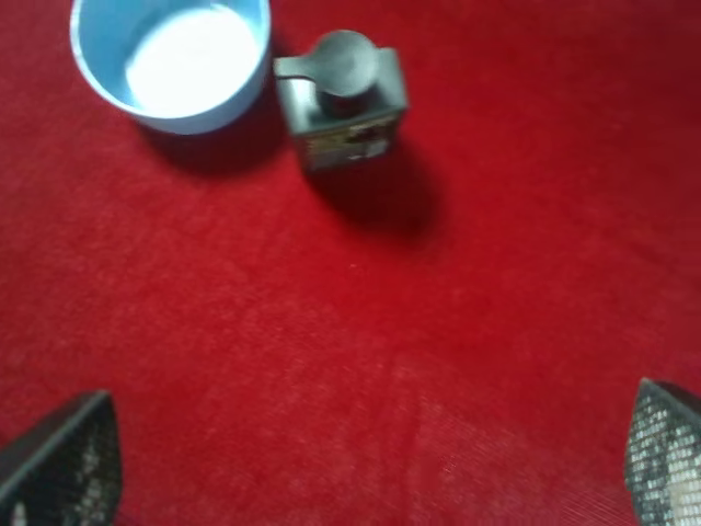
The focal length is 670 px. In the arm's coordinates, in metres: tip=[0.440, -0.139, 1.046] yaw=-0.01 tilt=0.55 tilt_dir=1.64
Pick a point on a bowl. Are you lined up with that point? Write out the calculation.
Bowl: at (181, 65)
Where the gripper would land: (363, 385)
Gap right in the image ≈ -0.119 m
Gap up in the image ≈ 0.209 m
Image right, in the arm's axes = (cos(yaw), sin(yaw)) = (cos(-0.01), sin(-0.01)) = (1.000, -0.010)
Image up, in the arm's axes = (-sin(yaw), cos(yaw)) = (0.010, 1.000)
Move = gap right · image right + gap up · image up = -0.119 · (1.000, -0.010) + 0.209 · (0.010, 1.000) = (-0.117, 0.210) m
Goal = tip + move = (0.440, -0.139) + (-0.117, 0.210) = (0.323, 0.071) m
Distance to move = √((-0.117)² + 0.210²) = 0.240 m
Lined up (within 0.02 m)? 0.240 ≥ 0.02, so no
